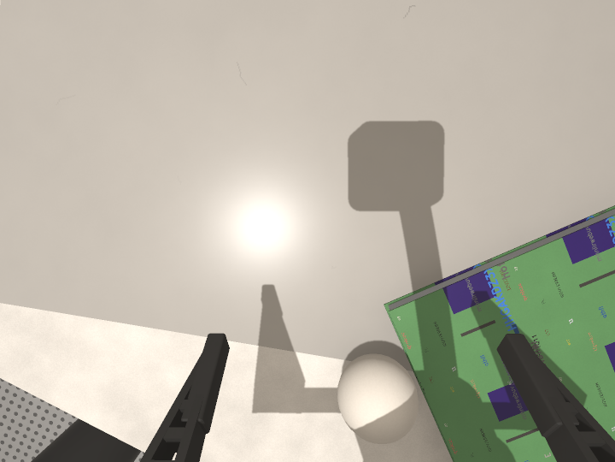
Operator: Estimate depth: point <272, 16>.
Robot: ~0.168 m
Operator: Does the camera see the book @ <534, 303> at a greater distance than the ball @ <377, 399>? (yes/no)
Robot: yes
Operator: How far do you reckon the book @ <534, 303> is from point <483, 97>?
Robot: ~0.118 m
Operator: How far is it from the ball @ <377, 399> over to point <106, 129>?
Robot: ~0.209 m
Operator: Please verify whether the lens is less than 0.09 m from point <106, 129>. (yes/no)
Robot: no
Operator: Find the depth of point <483, 97>.
Robot: ~0.170 m
Operator: How far is point <40, 420> from where the picture was taken?
Robot: ~1.019 m
